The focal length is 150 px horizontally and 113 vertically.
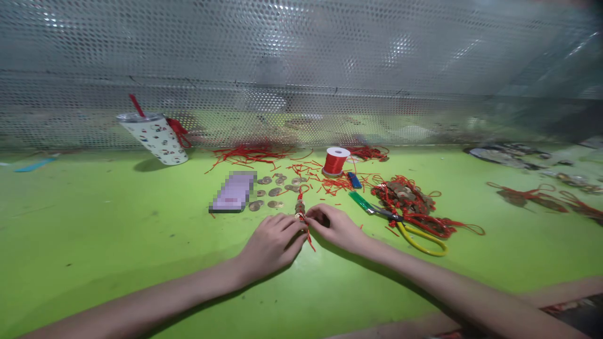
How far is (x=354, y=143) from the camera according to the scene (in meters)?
0.68

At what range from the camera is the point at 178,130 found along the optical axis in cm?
42.9

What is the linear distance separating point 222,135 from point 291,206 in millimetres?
532

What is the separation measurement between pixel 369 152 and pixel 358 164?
4.41 inches

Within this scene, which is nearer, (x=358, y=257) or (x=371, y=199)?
(x=358, y=257)

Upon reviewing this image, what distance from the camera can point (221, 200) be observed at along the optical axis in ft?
1.14

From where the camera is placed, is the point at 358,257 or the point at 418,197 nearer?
the point at 358,257

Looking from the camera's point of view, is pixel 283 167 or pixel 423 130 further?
pixel 423 130

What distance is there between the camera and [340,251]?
0.26 m

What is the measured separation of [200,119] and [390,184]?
0.75m

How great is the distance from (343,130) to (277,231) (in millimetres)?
825

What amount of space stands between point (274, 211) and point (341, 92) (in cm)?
55.8

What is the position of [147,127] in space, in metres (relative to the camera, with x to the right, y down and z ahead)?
(-0.374, -0.133, 0.354)

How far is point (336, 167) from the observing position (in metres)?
0.46

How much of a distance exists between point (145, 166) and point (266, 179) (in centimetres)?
38.4

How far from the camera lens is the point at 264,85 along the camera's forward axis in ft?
1.63

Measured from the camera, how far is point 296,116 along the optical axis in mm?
784

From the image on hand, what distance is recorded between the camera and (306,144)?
62.9 centimetres

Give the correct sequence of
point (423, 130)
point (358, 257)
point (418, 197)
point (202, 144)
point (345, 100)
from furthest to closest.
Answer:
point (423, 130) → point (202, 144) → point (345, 100) → point (418, 197) → point (358, 257)

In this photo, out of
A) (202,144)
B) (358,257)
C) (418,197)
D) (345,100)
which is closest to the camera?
(358,257)

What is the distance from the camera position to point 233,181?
40.0 cm

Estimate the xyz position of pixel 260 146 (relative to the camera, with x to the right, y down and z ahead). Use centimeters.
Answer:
(-17.0, -11.6, 58.5)

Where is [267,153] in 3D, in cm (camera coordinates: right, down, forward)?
(-13.5, -7.5, 54.9)
